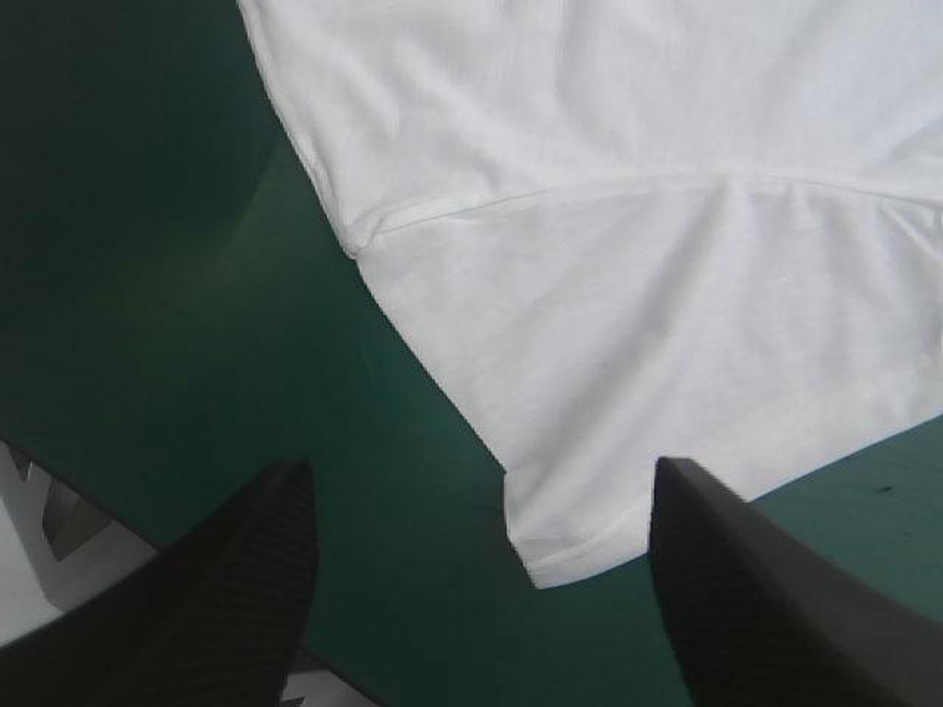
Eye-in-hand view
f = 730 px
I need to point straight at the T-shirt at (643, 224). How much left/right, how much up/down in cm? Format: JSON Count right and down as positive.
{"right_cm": 7, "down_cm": 0}
